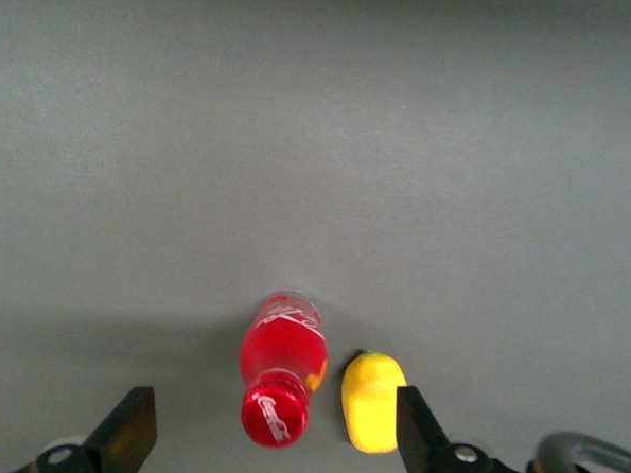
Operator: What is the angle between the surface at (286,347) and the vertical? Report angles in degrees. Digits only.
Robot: 16
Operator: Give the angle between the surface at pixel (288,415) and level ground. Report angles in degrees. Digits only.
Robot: 6
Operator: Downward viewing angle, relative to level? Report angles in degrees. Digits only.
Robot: 87
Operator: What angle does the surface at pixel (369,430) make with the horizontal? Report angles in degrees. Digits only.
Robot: 9
